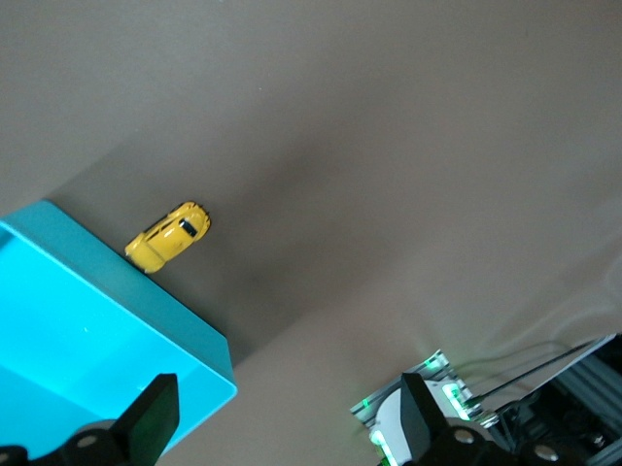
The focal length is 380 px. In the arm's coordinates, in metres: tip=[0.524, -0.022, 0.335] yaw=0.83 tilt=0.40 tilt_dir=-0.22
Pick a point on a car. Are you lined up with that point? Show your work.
Car: pixel (167, 237)
Going straight down, the gripper lands at: (247, 174)
Offset right in the image ≈ -0.100 m
Offset up in the image ≈ -0.056 m
Image right, in the arm's axes = (cos(yaw), sin(yaw)) = (cos(0.83), sin(0.83)) = (0.675, 0.738)
Image up, in the arm's axes = (-sin(yaw), cos(yaw)) = (-0.738, 0.675)
Move = offset right × image right + offset up × image up = -0.100 × (0.675, 0.738) + (-0.056) × (-0.738, 0.675) = (-0.026, -0.112) m
Goal = tip + move = (0.524, -0.022) + (-0.026, -0.112) = (0.498, -0.134) m
Distance to move = √((-0.026)² + (-0.112)²) = 0.115 m
Lined up (within 0.02 m)? 0.115 ≥ 0.02, so no
